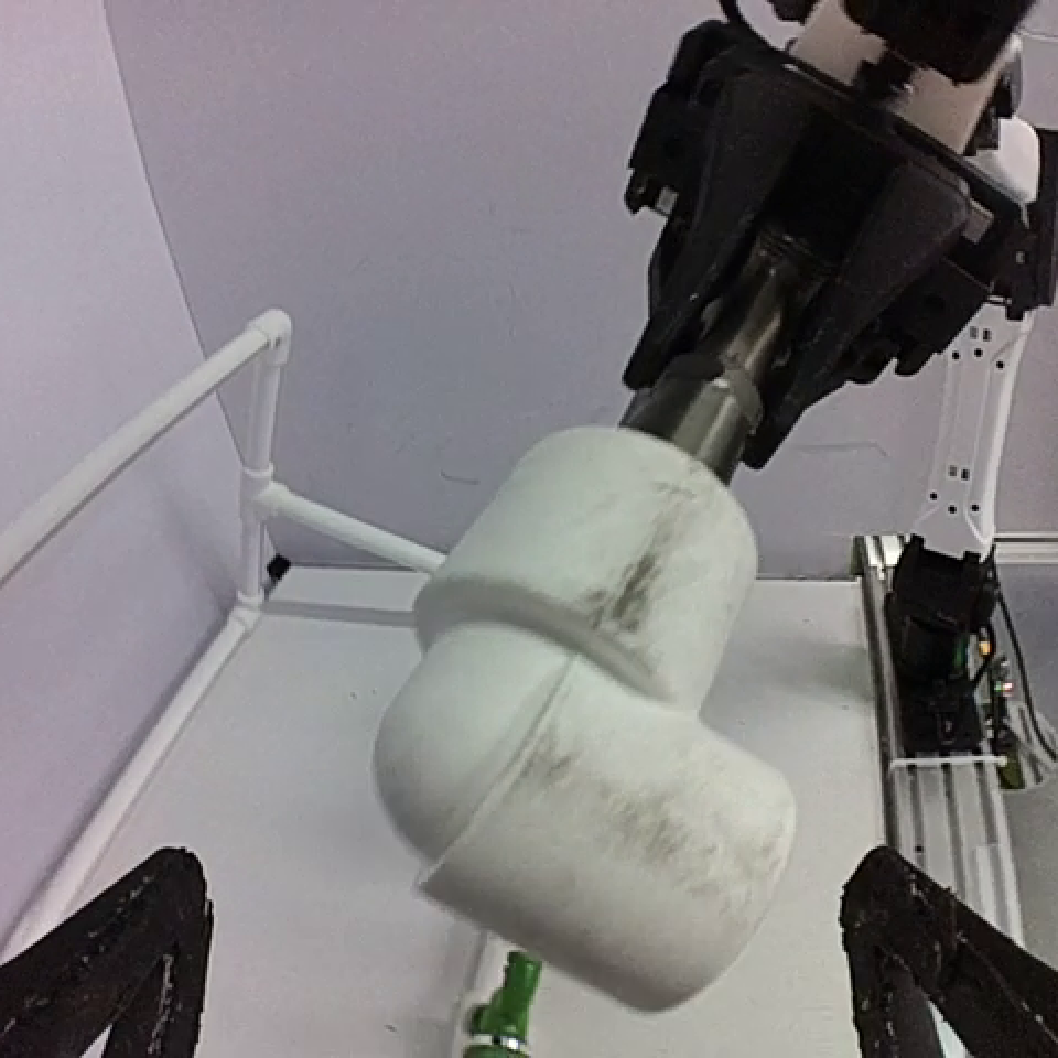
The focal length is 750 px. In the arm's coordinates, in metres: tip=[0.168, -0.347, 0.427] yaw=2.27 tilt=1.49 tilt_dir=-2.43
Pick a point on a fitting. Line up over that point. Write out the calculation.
Fitting: at (585, 706)
Where the gripper would land: (534, 895)
Gap right in the image ≈ 0.010 m
Gap up in the image ≈ -0.002 m
Image right, in the arm's axes = (cos(yaw), sin(yaw)) = (cos(2.27), sin(2.27)) = (-0.644, 0.765)
Image up, in the arm's axes = (-sin(yaw), cos(yaw)) = (-0.765, -0.644)
Move = gap right × image right + gap up × image up = 0.010 × (-0.644, 0.765) + (-0.002) × (-0.765, -0.644) = (-0.005, 0.009) m
Goal = tip + move = (0.168, -0.347) + (-0.005, 0.009) = (0.163, -0.338) m
Distance to move = √((-0.005)² + 0.009²) = 0.010 m
Lined up to begin with (within 0.02 m)? 0.010 < 0.02, so yes
